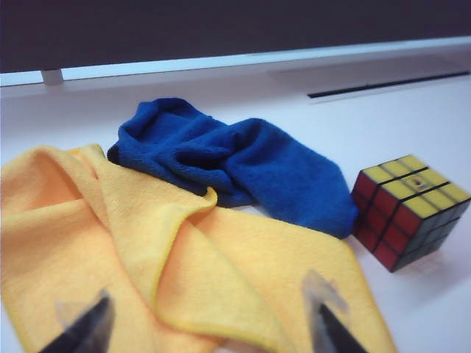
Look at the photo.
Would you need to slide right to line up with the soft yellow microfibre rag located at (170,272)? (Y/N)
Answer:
N.
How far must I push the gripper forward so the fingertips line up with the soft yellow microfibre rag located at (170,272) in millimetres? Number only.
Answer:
93
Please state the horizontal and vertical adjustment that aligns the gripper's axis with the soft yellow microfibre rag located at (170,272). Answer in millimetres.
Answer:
37 to the left, 78 down
